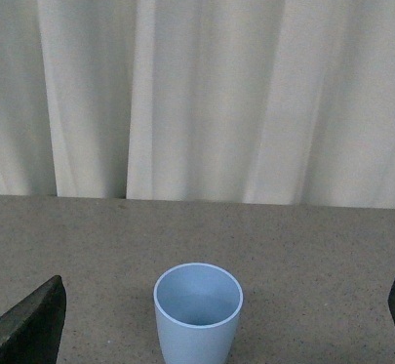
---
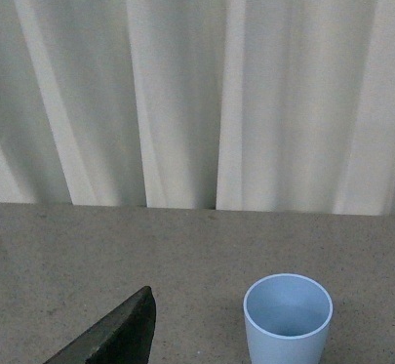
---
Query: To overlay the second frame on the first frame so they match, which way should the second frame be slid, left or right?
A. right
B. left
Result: B
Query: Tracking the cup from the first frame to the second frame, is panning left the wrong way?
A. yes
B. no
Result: A
